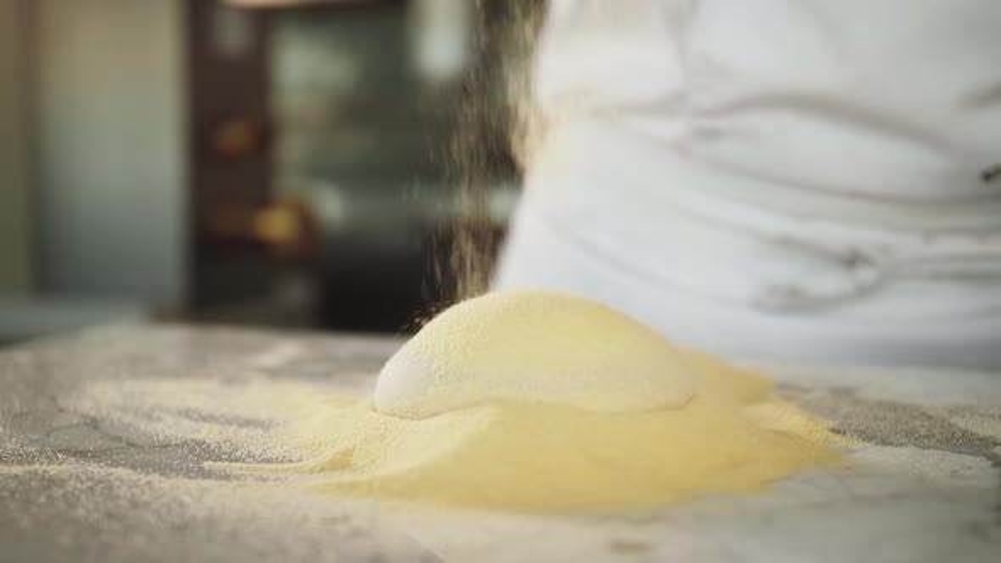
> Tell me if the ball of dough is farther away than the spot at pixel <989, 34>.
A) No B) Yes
A
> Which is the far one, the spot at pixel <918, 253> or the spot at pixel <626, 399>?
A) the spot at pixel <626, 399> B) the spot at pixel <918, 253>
B
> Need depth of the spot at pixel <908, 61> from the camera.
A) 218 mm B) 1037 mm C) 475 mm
B
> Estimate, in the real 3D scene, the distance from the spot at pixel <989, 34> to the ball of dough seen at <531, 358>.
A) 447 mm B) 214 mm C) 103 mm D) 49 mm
A
